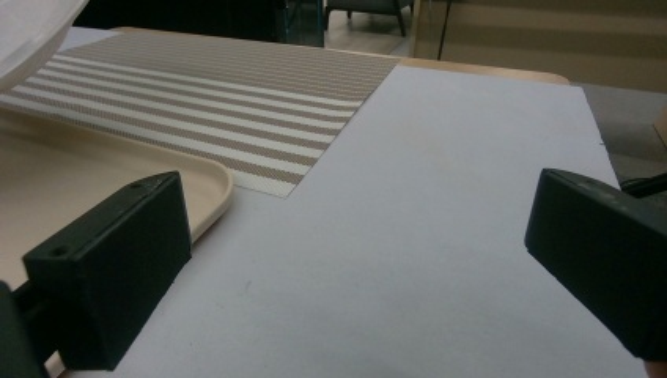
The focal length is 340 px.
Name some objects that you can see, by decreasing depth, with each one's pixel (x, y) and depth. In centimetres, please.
- striped placemat: [266, 112], 31.4 cm
- beige plastic tray: [51, 172], 23.7 cm

